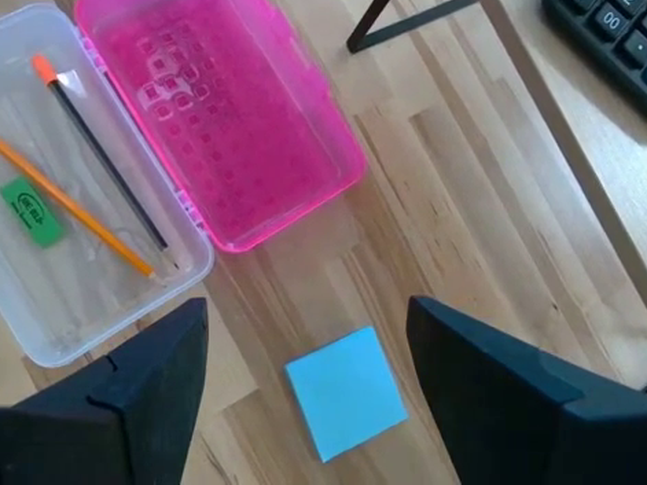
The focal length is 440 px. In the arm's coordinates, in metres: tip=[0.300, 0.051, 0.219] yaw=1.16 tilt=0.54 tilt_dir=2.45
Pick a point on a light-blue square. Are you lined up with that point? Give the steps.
Light-blue square: at (345, 393)
Where the gripper would land: (234, 312)
Gap right in the image ≈ 0.088 m
Gap up in the image ≈ -0.062 m
Image right, in the arm's axes = (cos(yaw), sin(yaw)) = (cos(1.16), sin(1.16)) = (0.399, 0.917)
Image up, in the arm's axes = (-sin(yaw), cos(yaw)) = (-0.917, 0.399)
Move = gap right × image right + gap up × image up = 0.088 × (0.399, 0.917) + (-0.062) × (-0.917, 0.399) = (0.092, 0.056) m
Target = tip + move = (0.300, 0.051) + (0.092, 0.056) = (0.392, 0.107) m
Length of the move = √(0.092² + 0.056²) = 0.108 m
Lined up (within 0.02 m)? 0.108 ≥ 0.02, so no
